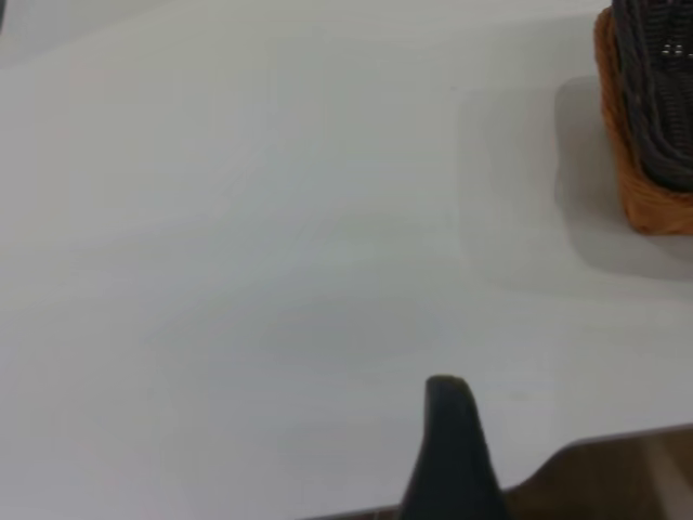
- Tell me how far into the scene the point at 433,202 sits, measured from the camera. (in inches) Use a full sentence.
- By my estimate, the point at 433,202 is 22.0 inches from the camera.
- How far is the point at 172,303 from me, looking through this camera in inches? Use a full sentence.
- Seen from the camera, the point at 172,303 lies at a depth of 20.4 inches.
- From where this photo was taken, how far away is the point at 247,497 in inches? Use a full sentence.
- The point at 247,497 is at a depth of 17.7 inches.
